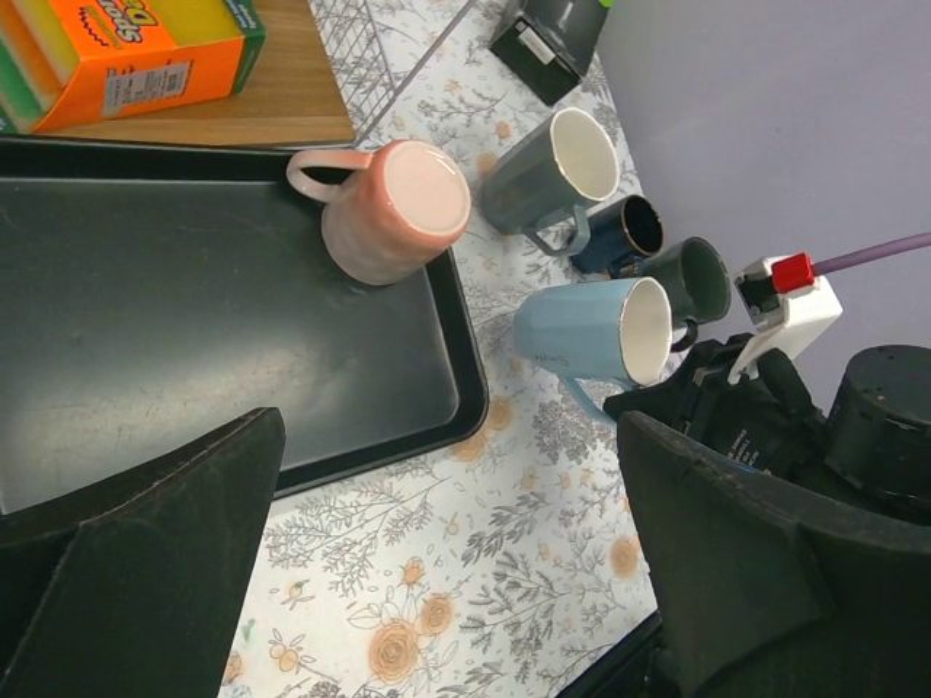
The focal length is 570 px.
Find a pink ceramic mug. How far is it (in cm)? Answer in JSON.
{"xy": [399, 210], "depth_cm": 38.0}
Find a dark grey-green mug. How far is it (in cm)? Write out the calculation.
Pixel: (560, 170)
Edges: (523, 234), (589, 113)
Size in the image = √((589 − 523)² + (234 − 113)²) = 138 px
Real size ≈ 11.5 cm
Distance from the camera = focal length × real size / size in the image = 570 × 11.5 / 138 = 47.5 cm
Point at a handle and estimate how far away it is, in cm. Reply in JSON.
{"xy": [309, 159], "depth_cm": 40.0}
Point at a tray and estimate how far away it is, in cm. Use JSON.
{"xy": [176, 298], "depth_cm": 37.3}
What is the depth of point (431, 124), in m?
0.53
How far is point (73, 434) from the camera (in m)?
0.33
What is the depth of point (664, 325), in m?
0.45
